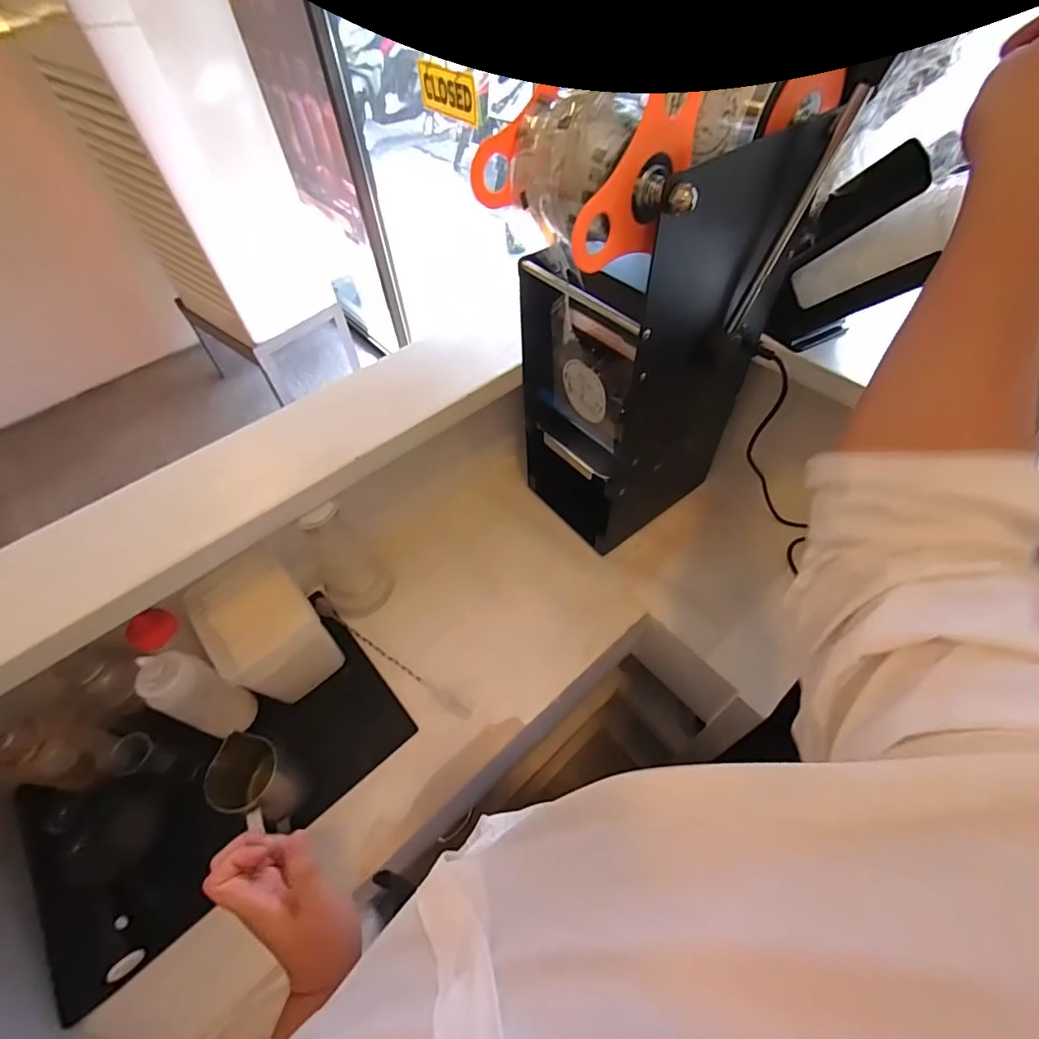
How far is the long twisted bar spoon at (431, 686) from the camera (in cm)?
73.2
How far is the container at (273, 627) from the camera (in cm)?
67.2
